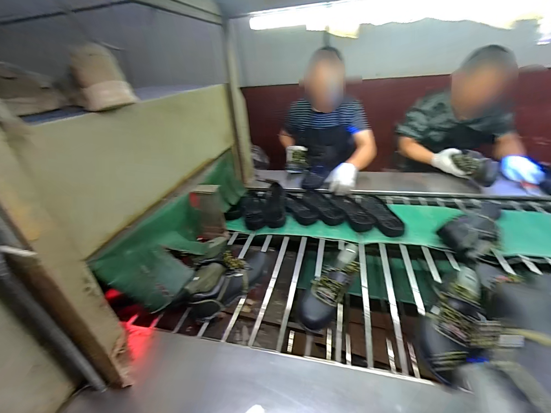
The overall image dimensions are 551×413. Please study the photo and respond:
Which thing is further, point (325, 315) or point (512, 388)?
point (325, 315)

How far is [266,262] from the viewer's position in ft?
2.657

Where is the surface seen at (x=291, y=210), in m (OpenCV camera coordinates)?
(0.067, 0.016, 1.069)

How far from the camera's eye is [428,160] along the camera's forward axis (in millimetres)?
1267

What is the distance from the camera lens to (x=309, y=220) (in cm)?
102.2

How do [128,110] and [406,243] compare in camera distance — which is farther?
[406,243]

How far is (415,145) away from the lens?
52.19 inches

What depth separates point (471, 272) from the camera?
602 mm

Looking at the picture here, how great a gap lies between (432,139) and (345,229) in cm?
86.7

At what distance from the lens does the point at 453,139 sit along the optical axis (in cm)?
132.3

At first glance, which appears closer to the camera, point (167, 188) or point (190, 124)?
point (167, 188)

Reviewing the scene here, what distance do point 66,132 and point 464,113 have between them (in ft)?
5.297

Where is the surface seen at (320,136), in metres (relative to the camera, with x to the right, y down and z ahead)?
(0.266, -0.411, 1.451)

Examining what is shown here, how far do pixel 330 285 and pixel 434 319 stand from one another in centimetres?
23.7

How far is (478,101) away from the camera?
1.203 m

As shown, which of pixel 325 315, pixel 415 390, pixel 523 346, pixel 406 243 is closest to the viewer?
pixel 523 346

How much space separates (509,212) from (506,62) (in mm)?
642

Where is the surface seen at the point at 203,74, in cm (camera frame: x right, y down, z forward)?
(-31.2, -57.2, 107.0)

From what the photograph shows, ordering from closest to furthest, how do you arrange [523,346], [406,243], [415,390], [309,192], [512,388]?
[512,388] < [523,346] < [415,390] < [406,243] < [309,192]

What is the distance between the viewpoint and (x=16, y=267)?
33.3 cm

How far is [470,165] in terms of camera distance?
107.9 cm

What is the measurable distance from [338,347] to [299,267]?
11.00 inches

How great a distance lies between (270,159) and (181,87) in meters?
0.750
